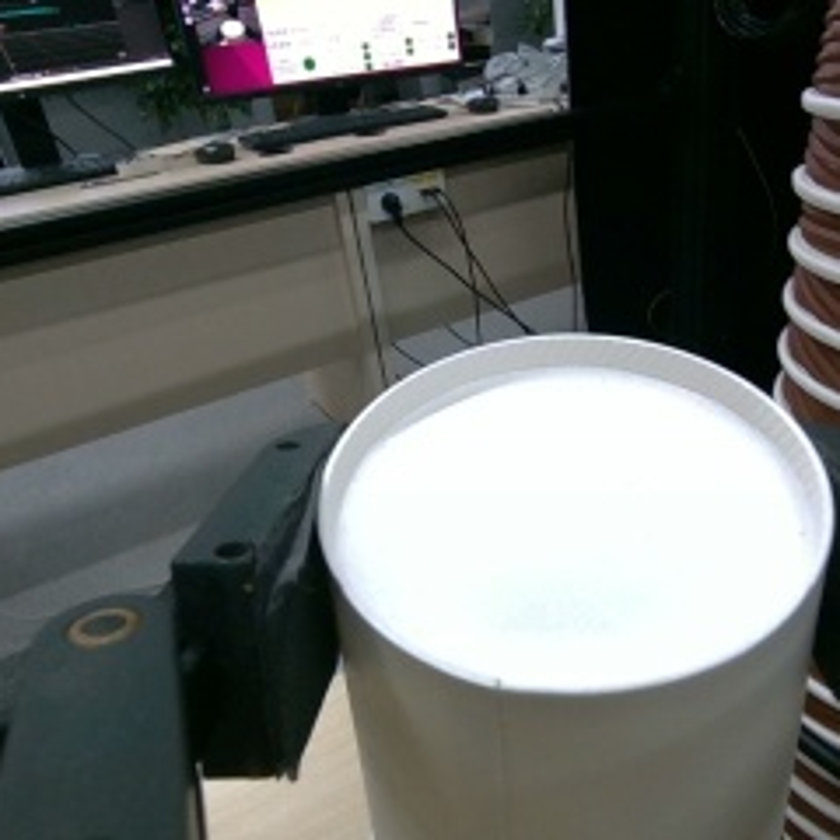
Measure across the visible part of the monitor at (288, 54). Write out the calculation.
True span ~ 57.6 cm
Opposite edges: (190, 54), (460, 54)
Span in pixels = 460 - 190 = 270 px
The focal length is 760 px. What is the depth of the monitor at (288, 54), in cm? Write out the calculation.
Distance = focal length * true span / span in pixels = 760 * 57.6 / 270 = 162.1 cm
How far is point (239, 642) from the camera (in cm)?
7.1
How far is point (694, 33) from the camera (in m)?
1.118
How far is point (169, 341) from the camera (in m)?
1.379
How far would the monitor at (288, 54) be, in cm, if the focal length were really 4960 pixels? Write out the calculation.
Distance = focal length * true span / span in pixels = 4960 * 57.6 / 270 = 1058.1 cm
